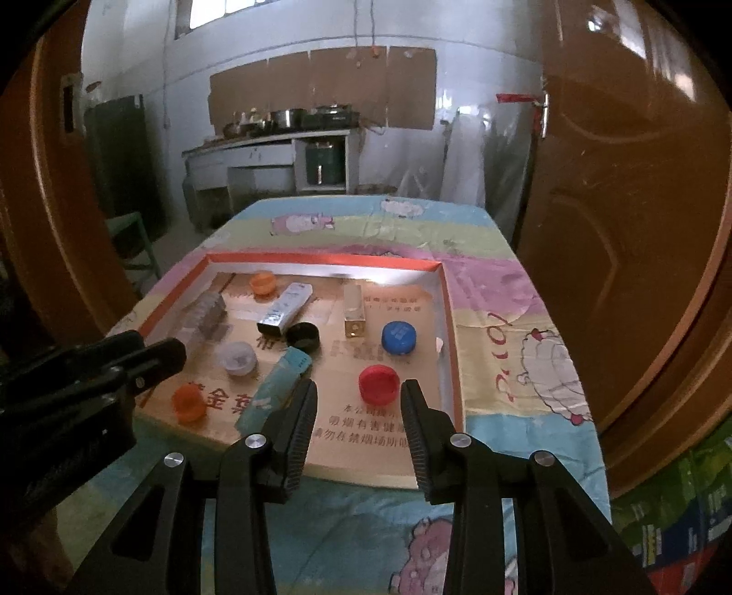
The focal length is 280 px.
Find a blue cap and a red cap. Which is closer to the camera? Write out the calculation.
Blue cap: pixel (397, 335), depth: about 23.4 cm
Red cap: pixel (377, 381), depth: about 20.7 cm
Compare the depths: 20.7 < 23.4
Answer: red cap
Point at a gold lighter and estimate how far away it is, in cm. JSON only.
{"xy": [354, 315], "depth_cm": 24.7}
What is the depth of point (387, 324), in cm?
24.6
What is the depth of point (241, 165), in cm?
152.6
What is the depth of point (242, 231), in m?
0.466
